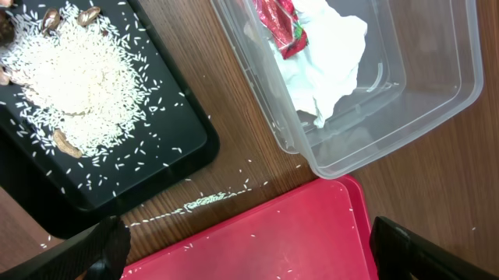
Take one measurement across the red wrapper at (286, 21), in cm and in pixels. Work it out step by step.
True size ≈ 2.9 cm
Edge pixels: (269, 29), (298, 17)
Size in the image = √((298 - 269)² + (29 - 17)²) = 31 px
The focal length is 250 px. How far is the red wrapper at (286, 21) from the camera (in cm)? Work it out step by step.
Distance from the camera = focal length × true size / size in the image = 250 × 2.9 / 31 = 23.4 cm
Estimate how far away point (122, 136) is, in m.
0.272
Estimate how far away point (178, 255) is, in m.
0.318
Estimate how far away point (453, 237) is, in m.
0.433
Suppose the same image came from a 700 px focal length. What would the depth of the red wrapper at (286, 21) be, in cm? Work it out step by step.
Distance from the camera = focal length × true size / size in the image = 700 × 2.9 / 31 = 65.5 cm
